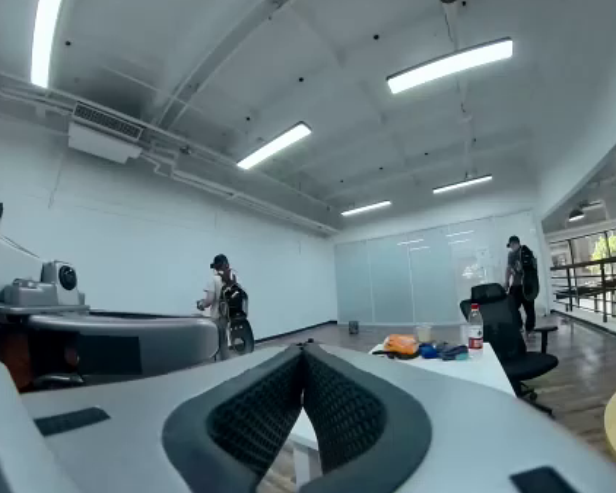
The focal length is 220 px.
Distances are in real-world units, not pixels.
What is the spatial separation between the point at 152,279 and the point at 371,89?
4371 millimetres

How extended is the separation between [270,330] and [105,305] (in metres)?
3.163

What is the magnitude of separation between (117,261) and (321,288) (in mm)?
4882

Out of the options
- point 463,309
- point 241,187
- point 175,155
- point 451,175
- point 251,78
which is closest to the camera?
point 463,309

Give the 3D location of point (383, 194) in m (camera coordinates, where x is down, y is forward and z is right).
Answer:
(-1.472, 6.020, 2.152)

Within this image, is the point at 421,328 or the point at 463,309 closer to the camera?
the point at 463,309

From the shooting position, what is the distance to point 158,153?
278.7 centimetres

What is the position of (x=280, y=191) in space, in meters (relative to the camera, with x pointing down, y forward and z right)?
(-1.297, 5.094, -0.640)

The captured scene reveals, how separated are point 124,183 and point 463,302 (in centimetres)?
466.1

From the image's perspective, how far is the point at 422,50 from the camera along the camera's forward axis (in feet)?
6.538

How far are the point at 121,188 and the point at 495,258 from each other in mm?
7506

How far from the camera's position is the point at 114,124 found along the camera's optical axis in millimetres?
1980

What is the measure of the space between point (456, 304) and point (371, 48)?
534.5cm

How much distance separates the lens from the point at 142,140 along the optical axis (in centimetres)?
253.5

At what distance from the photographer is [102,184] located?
8.163ft

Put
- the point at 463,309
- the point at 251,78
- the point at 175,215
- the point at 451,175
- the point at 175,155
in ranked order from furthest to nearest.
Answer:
the point at 451,175 > the point at 175,215 > the point at 175,155 > the point at 251,78 > the point at 463,309

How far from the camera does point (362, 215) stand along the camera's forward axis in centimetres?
649.8

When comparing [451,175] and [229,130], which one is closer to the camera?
[229,130]

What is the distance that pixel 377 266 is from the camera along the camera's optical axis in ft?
19.550

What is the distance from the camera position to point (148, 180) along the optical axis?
10.093 feet

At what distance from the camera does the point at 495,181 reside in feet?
14.404

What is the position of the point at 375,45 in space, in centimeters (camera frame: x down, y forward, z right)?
(-240.5, 201.8, 82.9)

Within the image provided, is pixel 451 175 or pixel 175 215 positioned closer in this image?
pixel 175 215
